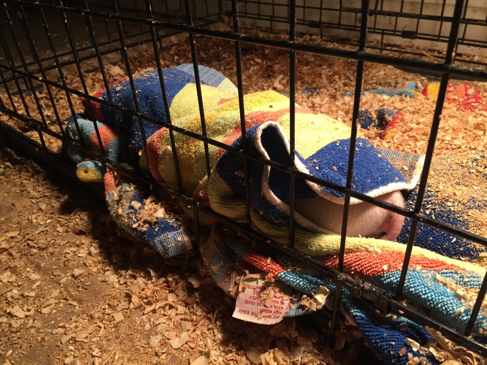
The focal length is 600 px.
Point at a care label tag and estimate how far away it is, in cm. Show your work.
Pixel: (262, 301)
Edges: (236, 302), (290, 300)
Span in the image = √((290 - 236)² + (302 - 300)²) = 54 px
True span ≈ 4.0 cm
Distance = focal length · true span / span in the image = 600 · 4.0 / 54 = 44.4 cm
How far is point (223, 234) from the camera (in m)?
0.491
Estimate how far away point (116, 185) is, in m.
0.560
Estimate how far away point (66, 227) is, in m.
0.583
